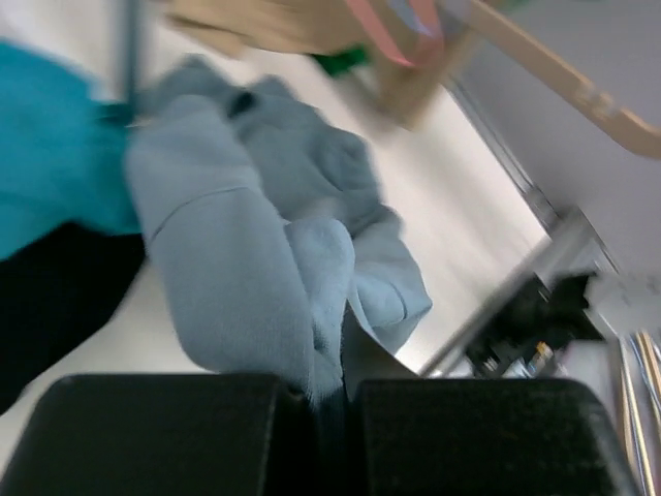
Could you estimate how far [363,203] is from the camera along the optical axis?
1.713 ft

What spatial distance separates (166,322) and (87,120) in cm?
20.5

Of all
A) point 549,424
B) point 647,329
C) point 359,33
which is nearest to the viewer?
point 549,424

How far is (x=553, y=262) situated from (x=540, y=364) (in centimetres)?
18.1

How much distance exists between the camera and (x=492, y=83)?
745mm

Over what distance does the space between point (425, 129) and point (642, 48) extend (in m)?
0.321

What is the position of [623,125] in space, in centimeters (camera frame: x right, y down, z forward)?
(17.6, -7.6, 24.3)

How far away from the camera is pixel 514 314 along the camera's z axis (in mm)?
585

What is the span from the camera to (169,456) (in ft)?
0.100

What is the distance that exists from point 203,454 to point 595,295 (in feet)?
1.784

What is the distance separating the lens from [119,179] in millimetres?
358

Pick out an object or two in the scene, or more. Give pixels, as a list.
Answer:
- t-shirt (238, 258)

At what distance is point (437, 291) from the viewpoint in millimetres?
573

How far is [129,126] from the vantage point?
402mm

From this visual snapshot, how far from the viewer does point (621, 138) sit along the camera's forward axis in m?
0.246

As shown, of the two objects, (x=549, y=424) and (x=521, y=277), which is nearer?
(x=549, y=424)

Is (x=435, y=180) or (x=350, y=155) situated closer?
(x=350, y=155)

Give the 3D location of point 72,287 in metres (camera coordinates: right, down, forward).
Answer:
(-0.229, 0.032, 0.350)
